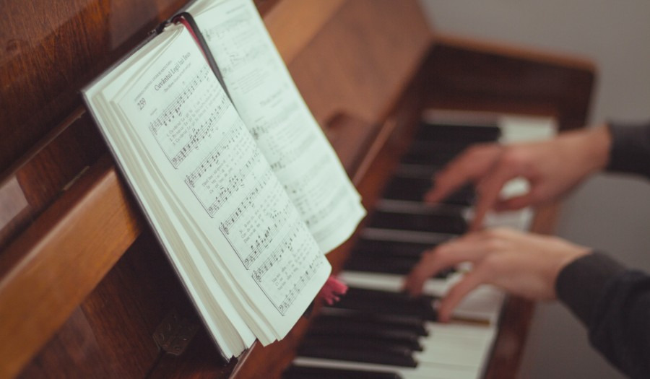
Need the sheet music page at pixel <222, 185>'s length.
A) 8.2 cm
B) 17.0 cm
B
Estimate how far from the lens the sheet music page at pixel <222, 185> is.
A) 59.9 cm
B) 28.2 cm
A
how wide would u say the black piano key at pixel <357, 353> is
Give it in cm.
1.0 cm
